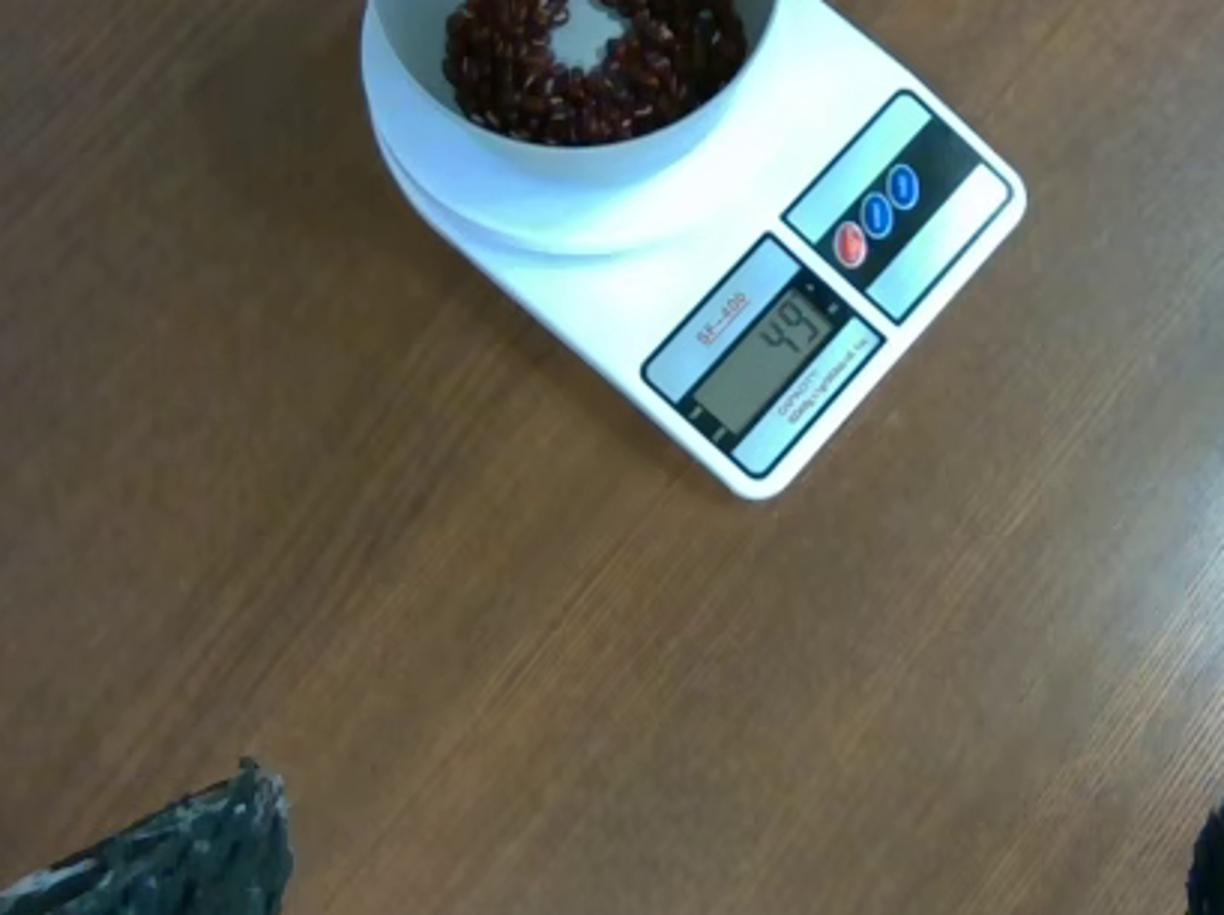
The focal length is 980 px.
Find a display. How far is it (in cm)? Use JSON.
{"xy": [791, 333], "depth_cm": 33.2}
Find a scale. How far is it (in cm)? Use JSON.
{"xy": [737, 279], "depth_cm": 33.0}
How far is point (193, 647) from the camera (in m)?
0.33
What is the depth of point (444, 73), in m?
0.31
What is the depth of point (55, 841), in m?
0.31
